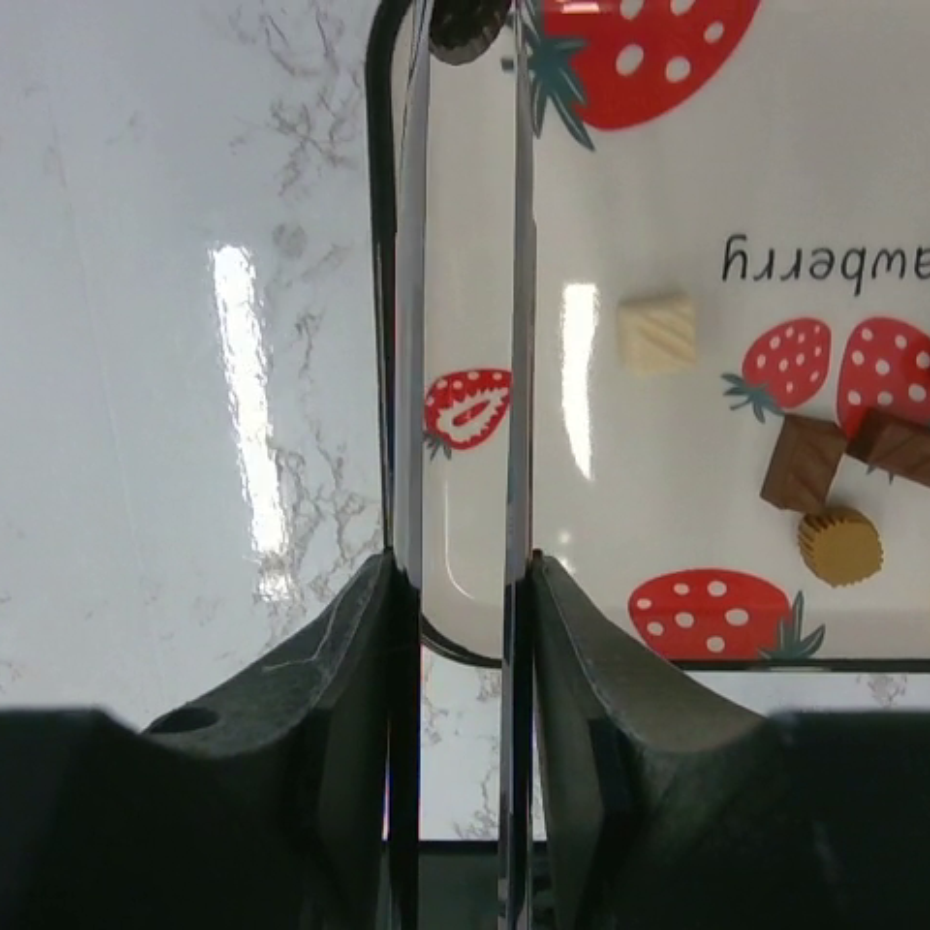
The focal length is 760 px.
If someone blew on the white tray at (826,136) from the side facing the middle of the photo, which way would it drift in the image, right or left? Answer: right
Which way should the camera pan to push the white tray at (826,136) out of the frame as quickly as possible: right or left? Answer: left
